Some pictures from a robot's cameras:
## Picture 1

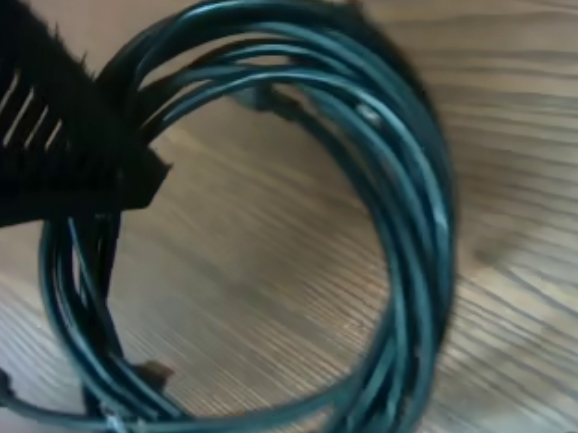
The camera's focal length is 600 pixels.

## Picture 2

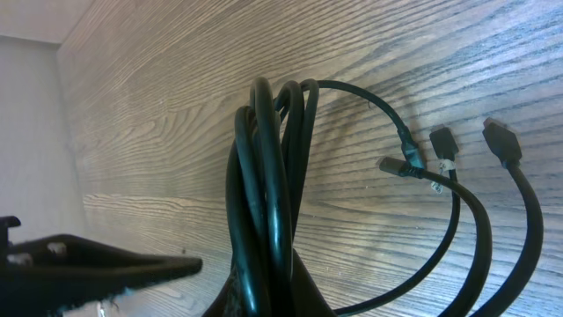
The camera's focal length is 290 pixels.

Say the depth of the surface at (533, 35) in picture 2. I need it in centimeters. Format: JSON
{"answer_cm": 15.7}
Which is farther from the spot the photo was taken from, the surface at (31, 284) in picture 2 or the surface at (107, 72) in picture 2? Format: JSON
{"answer": "surface at (107, 72) in picture 2"}
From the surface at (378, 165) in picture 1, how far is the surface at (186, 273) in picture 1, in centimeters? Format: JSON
{"answer_cm": 26.2}
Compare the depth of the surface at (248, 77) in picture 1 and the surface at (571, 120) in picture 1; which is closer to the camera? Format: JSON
{"answer": "surface at (248, 77) in picture 1"}
